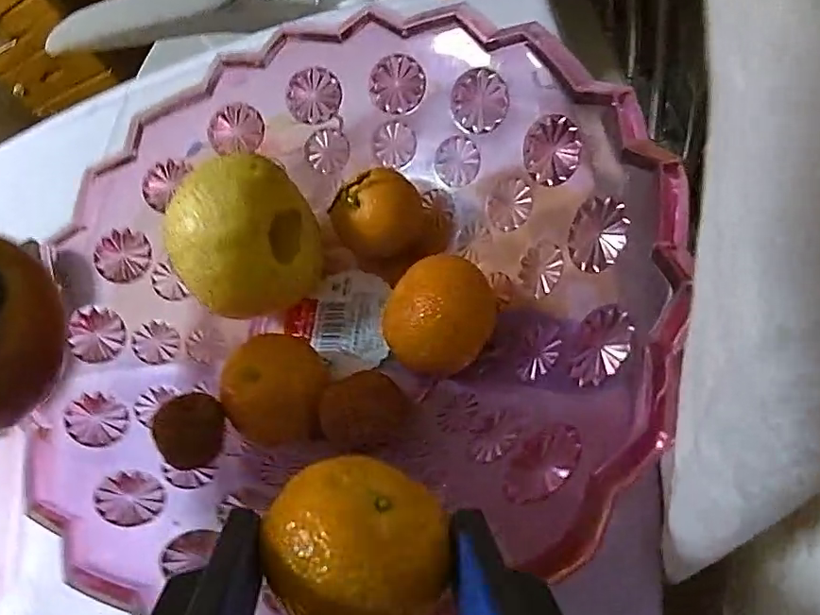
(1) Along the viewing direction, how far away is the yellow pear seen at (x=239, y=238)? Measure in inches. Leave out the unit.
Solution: 8.4
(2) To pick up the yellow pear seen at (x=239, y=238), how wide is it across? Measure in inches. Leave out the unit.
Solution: 2.3
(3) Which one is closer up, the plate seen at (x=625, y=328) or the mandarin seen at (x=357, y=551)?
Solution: mandarin
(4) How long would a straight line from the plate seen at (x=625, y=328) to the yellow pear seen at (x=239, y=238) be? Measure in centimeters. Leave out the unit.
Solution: 14.1
